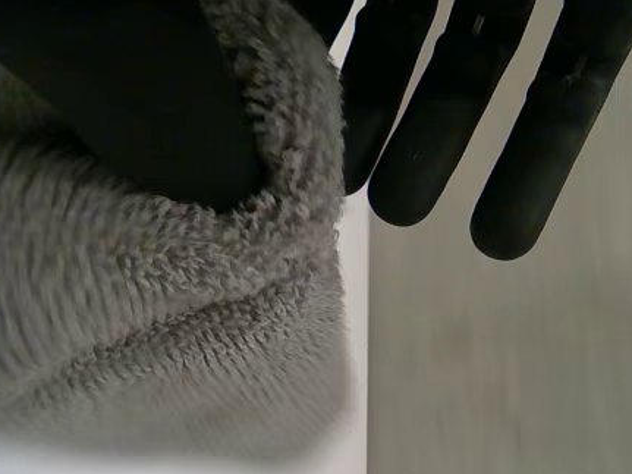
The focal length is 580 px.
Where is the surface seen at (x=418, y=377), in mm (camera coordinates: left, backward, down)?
(-118, -659, 161)

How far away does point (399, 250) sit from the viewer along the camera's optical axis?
71.1 cm

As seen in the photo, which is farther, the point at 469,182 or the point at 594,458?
the point at 469,182

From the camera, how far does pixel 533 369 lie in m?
0.616

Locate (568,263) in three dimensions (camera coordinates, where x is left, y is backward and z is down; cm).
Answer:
(-27.9, -63.3, 2.9)

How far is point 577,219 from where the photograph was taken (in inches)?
25.27

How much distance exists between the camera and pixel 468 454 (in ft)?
2.025

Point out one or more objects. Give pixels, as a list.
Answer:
- fluffy grey towel (85,319)

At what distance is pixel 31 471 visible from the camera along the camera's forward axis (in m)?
0.228

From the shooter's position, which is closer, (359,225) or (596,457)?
(596,457)

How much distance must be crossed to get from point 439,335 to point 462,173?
199 millimetres

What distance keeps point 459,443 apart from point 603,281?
235mm

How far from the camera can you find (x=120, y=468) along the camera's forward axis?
0.273 metres

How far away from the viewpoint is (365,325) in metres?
0.692

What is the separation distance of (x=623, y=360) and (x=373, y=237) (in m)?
0.312

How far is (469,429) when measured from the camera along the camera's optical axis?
0.624 m

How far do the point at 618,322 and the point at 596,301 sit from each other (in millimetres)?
30
